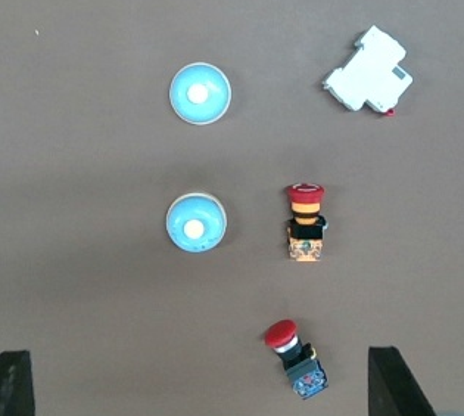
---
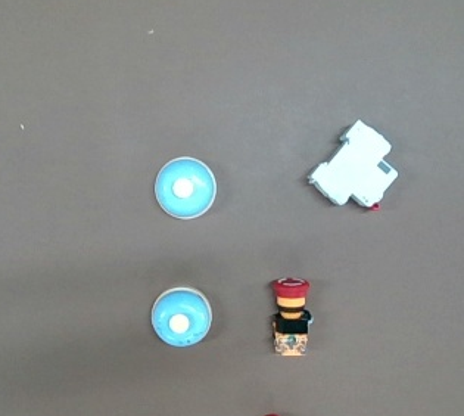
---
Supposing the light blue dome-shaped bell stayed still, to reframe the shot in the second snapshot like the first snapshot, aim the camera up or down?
Down.

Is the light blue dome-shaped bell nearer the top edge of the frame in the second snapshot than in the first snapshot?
No.

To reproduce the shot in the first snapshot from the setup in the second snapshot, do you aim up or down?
Down.

